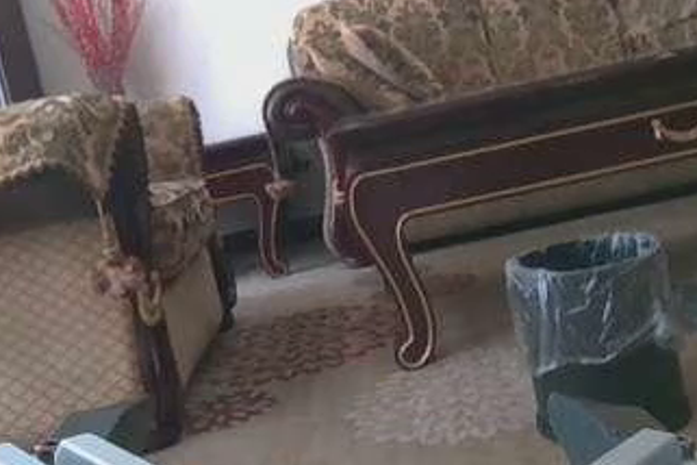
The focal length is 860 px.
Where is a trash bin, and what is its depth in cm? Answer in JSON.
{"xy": [589, 300], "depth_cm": 116.5}
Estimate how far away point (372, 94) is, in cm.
293.1
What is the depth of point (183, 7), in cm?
370.5
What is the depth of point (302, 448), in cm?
145.3
